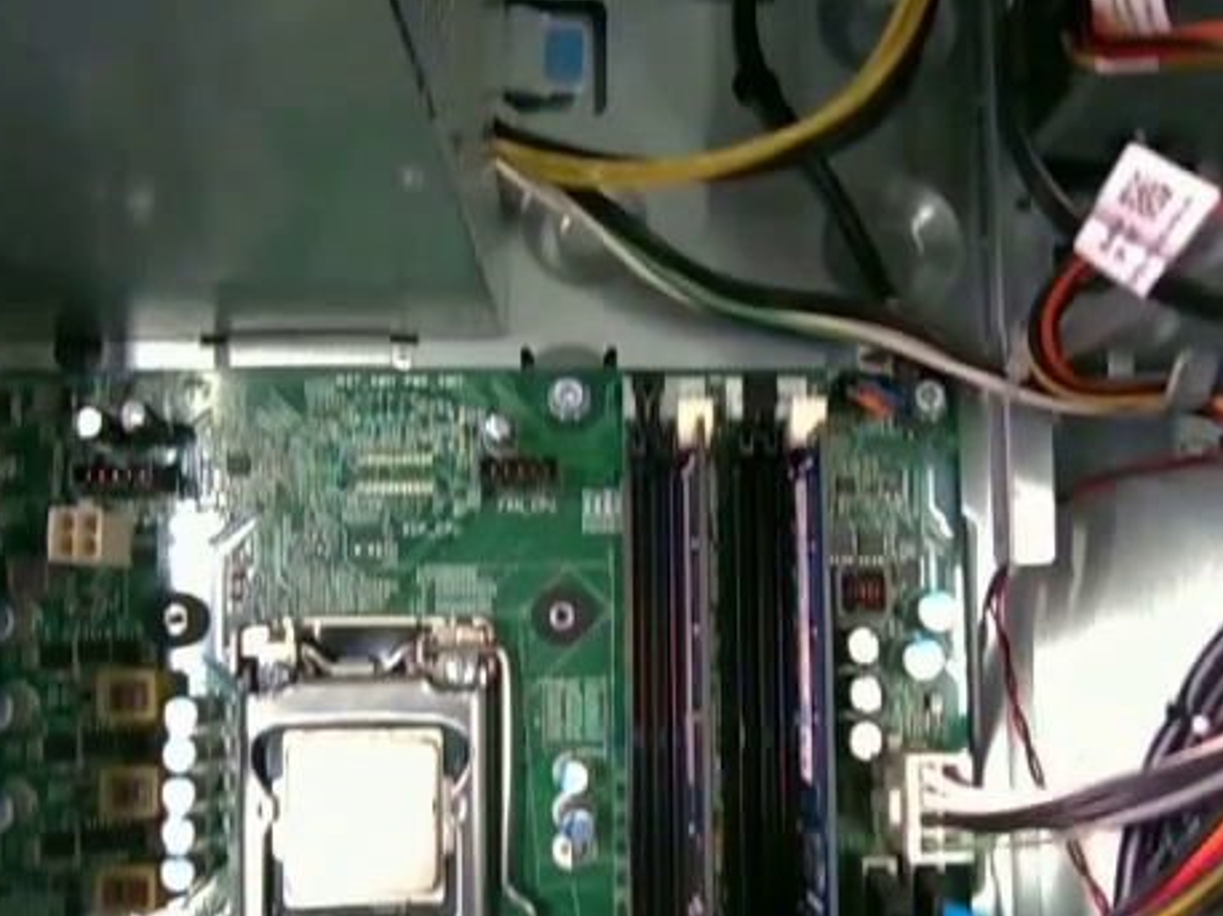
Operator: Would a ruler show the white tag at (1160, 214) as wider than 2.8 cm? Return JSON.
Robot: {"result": false}
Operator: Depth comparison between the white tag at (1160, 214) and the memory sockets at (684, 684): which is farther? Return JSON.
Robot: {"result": "memory sockets"}
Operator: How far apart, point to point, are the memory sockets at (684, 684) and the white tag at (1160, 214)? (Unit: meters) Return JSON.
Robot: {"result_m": 0.112}
